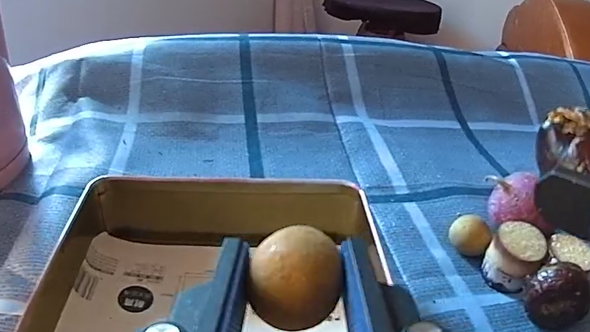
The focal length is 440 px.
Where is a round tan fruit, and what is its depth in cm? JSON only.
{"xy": [294, 278], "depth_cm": 10.2}
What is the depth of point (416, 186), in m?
0.316
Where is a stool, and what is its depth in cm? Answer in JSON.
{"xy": [382, 13], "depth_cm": 198.4}
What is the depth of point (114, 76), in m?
0.381
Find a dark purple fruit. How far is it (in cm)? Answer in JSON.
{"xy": [558, 296], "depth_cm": 18.7}
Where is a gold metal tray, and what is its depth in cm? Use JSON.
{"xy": [228, 192], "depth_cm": 23.3}
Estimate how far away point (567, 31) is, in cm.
119.6
